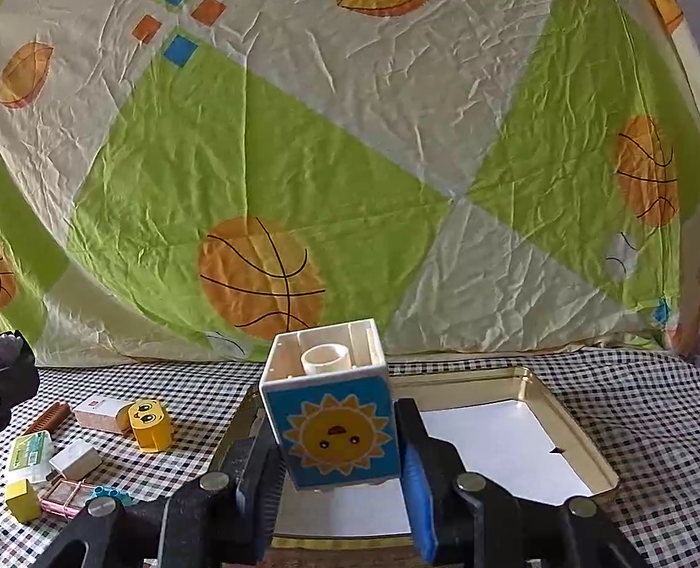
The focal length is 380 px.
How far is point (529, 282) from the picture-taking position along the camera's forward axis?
44.9 centimetres

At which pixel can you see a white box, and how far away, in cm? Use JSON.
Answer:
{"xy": [102, 411], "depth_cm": 34.8}

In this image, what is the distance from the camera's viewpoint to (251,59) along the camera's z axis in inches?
15.39

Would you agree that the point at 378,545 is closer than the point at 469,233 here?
Yes

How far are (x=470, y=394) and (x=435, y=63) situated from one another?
1.248 ft

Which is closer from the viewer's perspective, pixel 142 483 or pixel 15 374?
pixel 15 374

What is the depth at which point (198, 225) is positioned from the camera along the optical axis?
0.436m

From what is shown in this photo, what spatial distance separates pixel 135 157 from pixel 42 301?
0.299m

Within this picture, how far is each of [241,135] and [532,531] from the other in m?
0.450

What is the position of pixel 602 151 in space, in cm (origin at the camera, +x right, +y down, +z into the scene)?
(34.0, -18.4, 40.8)

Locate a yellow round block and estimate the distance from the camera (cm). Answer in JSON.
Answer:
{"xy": [149, 424], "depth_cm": 32.5}

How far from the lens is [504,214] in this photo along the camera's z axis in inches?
16.99

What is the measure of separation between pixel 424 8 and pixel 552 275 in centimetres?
37.8

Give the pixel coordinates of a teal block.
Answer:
(118, 495)

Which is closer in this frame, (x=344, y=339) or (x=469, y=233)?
(x=344, y=339)

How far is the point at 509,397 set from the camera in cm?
37.1

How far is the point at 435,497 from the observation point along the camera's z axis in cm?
6.7

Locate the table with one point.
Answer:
[674, 472]

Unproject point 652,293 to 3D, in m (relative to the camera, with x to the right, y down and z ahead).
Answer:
(0.454, 0.004, 0.438)

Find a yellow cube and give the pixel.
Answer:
[22, 500]

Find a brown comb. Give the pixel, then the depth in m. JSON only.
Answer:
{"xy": [49, 418], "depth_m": 0.346}

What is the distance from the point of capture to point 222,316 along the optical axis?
18.30 inches

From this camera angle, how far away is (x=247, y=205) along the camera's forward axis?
43.0cm
